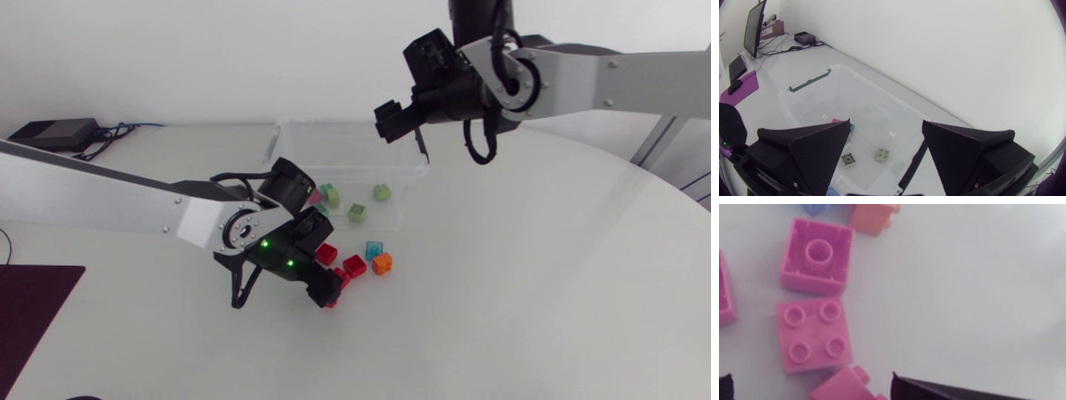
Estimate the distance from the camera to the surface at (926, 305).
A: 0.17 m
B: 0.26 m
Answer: A
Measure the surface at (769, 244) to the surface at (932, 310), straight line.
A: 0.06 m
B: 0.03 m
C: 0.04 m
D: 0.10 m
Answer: D
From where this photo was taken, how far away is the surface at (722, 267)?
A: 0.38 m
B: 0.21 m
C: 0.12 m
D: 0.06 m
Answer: C
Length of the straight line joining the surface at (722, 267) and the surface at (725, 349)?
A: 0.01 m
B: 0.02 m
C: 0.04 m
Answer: C
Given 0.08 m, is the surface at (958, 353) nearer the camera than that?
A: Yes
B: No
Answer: B
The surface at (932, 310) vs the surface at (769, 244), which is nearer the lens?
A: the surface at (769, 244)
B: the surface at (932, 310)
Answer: A
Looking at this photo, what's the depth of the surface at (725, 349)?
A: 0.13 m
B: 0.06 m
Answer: A
